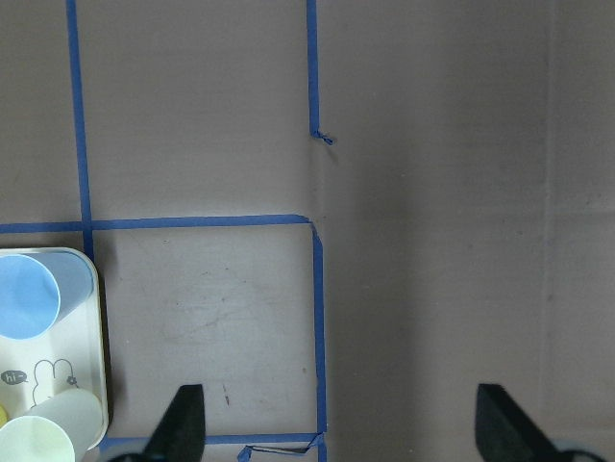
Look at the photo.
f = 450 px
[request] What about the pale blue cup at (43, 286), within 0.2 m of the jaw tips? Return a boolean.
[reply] false
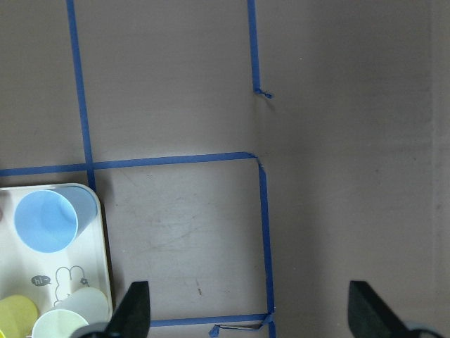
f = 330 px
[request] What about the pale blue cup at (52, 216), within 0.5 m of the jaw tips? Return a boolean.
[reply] true
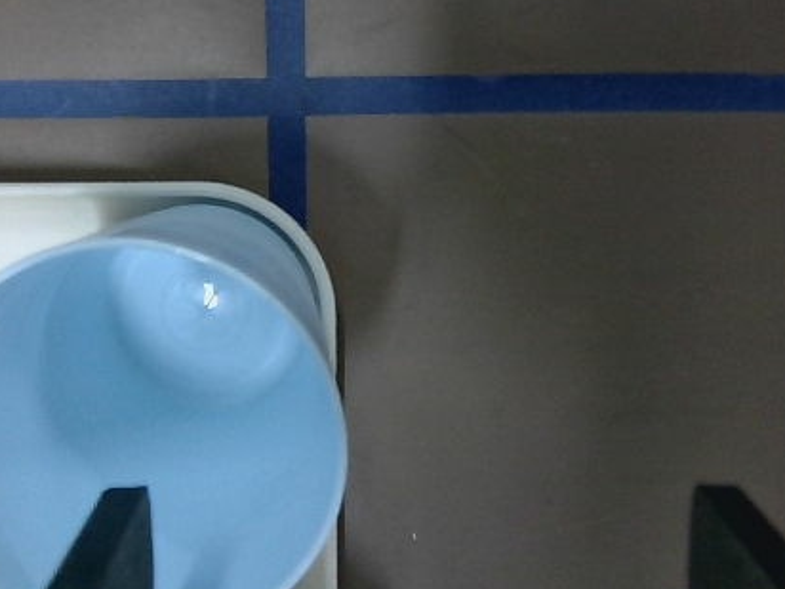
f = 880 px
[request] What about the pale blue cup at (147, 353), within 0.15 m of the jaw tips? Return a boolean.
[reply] true
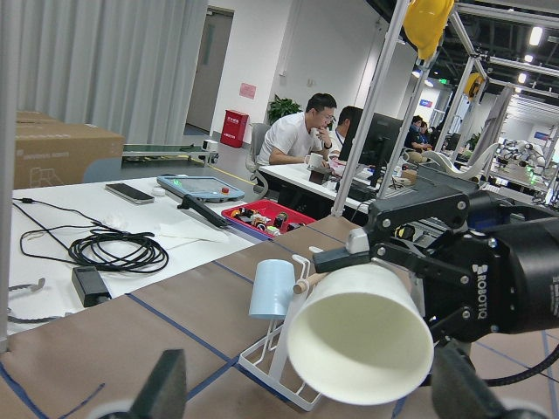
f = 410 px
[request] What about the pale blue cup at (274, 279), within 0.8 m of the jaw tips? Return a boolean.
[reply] true
